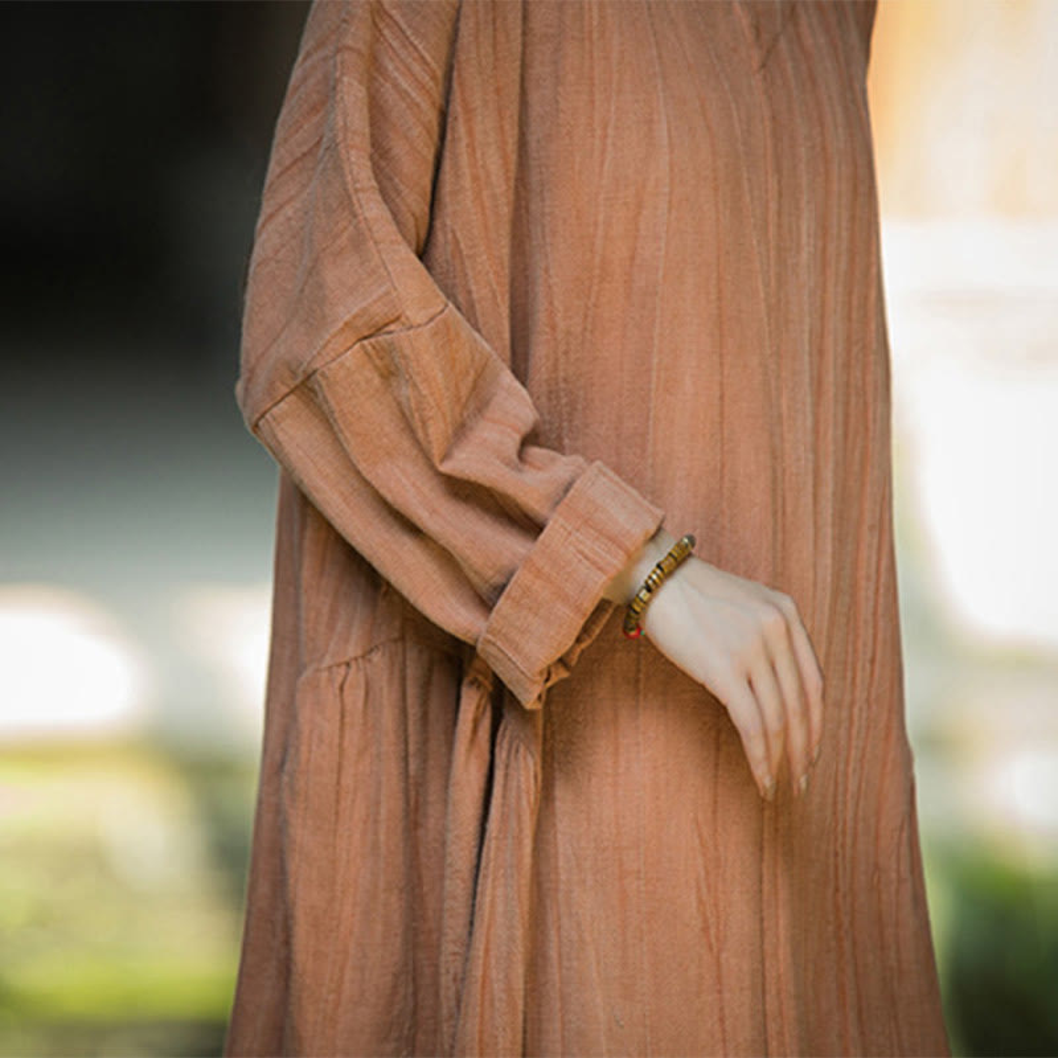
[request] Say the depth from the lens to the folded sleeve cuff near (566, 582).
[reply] roughly 4.0ft
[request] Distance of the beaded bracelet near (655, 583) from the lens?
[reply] roughly 4.1ft
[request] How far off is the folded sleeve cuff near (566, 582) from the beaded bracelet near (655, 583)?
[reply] roughly 0.2ft
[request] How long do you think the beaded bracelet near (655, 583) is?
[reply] roughly 0.2ft
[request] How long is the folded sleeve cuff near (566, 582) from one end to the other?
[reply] roughly 0.4ft
